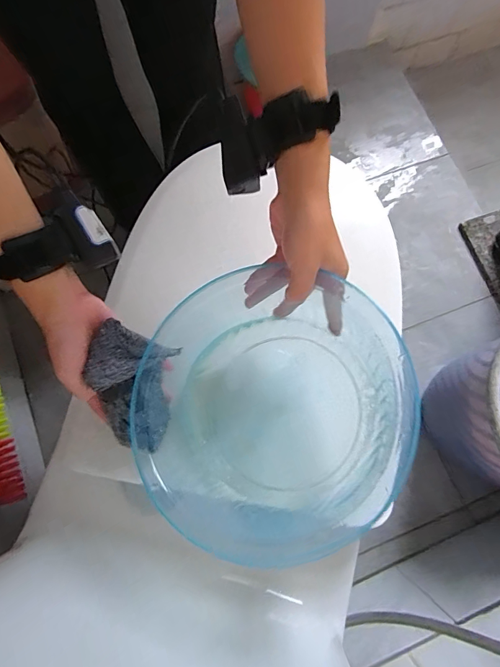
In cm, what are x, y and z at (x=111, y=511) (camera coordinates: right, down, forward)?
(-15.4, 19.7, 42.9)

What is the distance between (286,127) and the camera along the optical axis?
296 millimetres

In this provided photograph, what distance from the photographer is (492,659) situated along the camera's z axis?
1.641 feet

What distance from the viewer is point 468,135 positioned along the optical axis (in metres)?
1.35

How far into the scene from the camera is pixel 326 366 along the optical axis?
0.38 metres

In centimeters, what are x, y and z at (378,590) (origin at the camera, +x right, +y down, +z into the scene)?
(23.4, 46.8, 70.4)

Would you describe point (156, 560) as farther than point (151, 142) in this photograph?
No

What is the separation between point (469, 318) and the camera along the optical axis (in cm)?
94.5

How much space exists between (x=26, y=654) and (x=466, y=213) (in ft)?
3.89

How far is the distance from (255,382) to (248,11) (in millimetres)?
312

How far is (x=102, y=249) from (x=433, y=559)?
32.74 inches

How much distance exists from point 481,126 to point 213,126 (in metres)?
1.19

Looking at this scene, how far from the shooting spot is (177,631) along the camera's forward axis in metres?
0.41

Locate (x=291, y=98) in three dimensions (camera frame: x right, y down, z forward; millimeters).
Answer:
(30, -172, 282)

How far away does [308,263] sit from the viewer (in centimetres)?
31.2

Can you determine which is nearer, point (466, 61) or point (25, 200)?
point (25, 200)

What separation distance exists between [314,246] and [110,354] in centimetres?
20.0

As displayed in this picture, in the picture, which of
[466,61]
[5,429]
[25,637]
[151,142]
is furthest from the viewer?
[466,61]

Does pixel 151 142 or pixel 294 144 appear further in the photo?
pixel 151 142

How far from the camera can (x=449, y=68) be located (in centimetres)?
140.0

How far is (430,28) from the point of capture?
3.738 feet

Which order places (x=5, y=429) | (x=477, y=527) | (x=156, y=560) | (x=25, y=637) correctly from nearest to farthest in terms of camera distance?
1. (x=25, y=637)
2. (x=156, y=560)
3. (x=5, y=429)
4. (x=477, y=527)

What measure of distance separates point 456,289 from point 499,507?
1.640 ft
